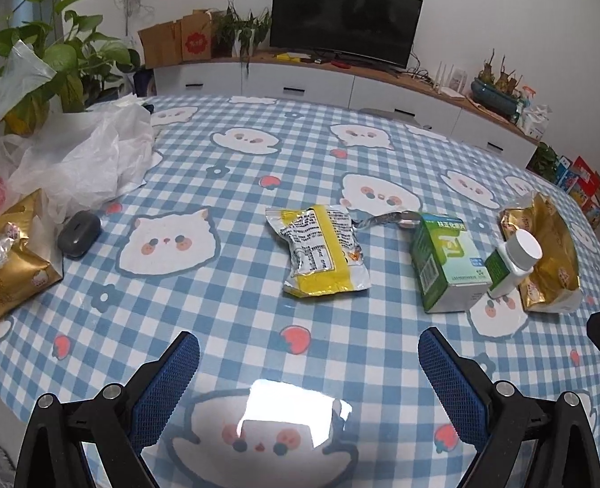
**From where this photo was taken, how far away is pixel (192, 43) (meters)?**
1.078 meters

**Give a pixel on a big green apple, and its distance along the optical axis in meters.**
I don't see a big green apple.

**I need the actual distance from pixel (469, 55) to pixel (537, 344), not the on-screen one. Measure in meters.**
1.583 meters

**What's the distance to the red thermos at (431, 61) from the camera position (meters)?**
I don't see any red thermos in this image.

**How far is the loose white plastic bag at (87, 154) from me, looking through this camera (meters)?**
0.249 meters

